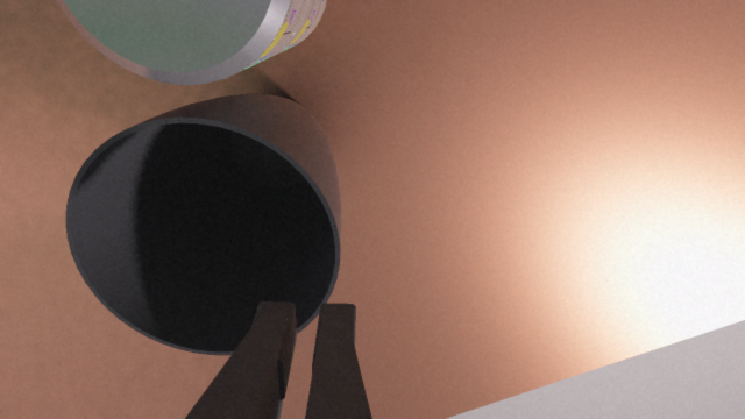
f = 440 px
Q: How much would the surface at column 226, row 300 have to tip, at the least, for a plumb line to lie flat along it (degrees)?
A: 3°
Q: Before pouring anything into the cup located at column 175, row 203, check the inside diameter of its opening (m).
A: 0.082 m
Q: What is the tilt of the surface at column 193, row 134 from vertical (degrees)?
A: 9°
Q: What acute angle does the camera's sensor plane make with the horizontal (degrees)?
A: 24°
